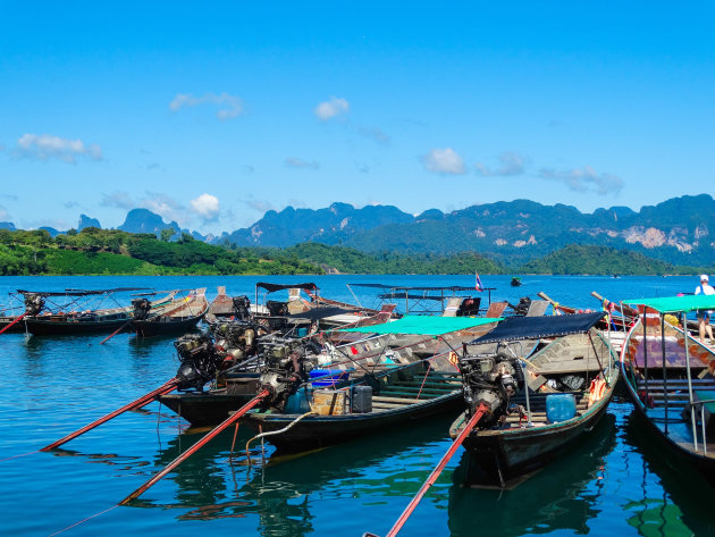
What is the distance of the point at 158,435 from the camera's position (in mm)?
17000

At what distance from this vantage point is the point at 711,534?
10.7m

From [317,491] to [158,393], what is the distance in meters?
5.36

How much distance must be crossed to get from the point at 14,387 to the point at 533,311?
76.5 feet

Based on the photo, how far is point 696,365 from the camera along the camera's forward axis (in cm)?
1867

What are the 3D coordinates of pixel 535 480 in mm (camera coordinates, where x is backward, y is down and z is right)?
(-13070, 4254, 3560)

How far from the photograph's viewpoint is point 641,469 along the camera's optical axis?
14359 mm

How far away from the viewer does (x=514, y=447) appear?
12.1m

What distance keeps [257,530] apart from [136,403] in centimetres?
564

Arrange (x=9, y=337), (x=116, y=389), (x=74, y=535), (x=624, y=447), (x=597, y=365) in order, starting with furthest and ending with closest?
(x=9, y=337), (x=116, y=389), (x=597, y=365), (x=624, y=447), (x=74, y=535)

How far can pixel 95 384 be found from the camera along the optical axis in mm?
24422

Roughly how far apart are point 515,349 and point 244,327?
8884mm

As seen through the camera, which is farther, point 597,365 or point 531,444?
point 597,365

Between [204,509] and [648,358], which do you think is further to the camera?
[648,358]

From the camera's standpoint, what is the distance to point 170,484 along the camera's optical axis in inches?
519

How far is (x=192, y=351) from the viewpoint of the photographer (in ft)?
55.1

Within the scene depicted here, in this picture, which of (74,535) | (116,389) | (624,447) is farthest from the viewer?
(116,389)

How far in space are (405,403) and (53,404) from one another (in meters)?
11.2

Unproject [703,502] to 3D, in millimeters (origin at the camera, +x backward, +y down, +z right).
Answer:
(-12133, 4350, 6431)

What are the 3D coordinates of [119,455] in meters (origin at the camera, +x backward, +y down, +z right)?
(-15.12, 4.34, -5.51)

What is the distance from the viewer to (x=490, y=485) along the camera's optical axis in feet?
41.1

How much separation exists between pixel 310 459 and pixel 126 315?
3367 centimetres

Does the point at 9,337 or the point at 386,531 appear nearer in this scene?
the point at 386,531
